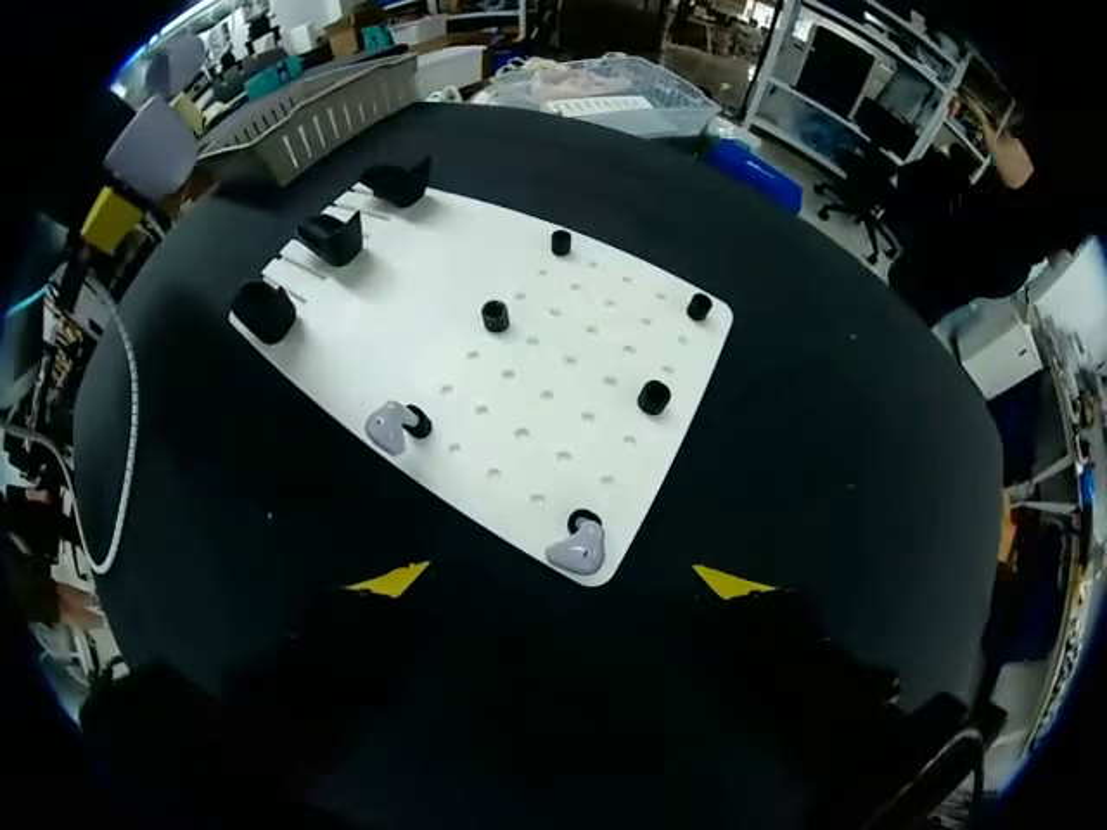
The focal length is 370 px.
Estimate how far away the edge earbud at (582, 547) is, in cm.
11.4
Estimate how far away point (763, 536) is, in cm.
14.6
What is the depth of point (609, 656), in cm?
12.9
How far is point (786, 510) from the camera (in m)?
0.150
